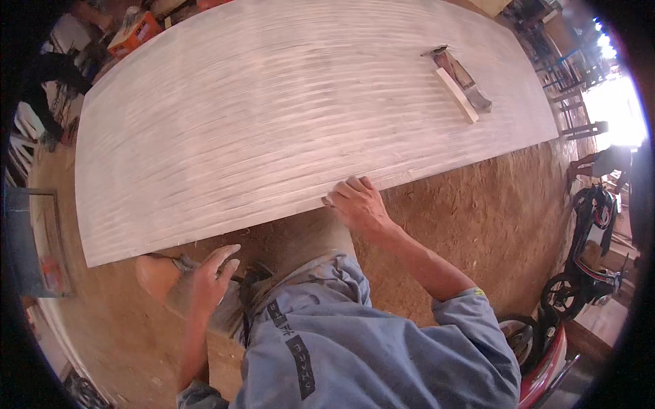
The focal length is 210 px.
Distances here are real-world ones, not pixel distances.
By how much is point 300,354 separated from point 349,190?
0.287 m

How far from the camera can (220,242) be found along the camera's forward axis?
712mm

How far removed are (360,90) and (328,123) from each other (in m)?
0.122

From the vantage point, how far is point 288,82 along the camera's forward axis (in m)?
0.431

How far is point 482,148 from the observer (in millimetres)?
481

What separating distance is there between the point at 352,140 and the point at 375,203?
0.155 meters

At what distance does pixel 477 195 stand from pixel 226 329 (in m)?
1.150

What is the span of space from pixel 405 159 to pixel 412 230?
446 mm

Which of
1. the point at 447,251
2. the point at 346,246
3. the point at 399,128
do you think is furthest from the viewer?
the point at 447,251

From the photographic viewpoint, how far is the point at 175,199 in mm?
392

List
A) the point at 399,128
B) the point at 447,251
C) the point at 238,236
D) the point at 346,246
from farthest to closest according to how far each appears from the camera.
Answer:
the point at 447,251, the point at 238,236, the point at 346,246, the point at 399,128

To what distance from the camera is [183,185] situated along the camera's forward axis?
0.394m

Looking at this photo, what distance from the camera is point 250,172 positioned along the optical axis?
1.377 feet

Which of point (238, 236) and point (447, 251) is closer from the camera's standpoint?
point (238, 236)

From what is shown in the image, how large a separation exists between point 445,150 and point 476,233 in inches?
25.97

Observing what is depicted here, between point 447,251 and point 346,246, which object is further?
point 447,251

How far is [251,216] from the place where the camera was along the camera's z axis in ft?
1.381

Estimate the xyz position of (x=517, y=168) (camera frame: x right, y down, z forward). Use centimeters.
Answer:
(121.3, -19.2, 89.4)

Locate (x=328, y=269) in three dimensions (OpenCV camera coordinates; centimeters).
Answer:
(0.6, 16.2, 46.3)

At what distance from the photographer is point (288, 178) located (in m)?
0.429

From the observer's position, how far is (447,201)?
2.659ft

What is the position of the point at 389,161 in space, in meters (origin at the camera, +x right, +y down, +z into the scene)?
(0.144, -0.083, 0.448)
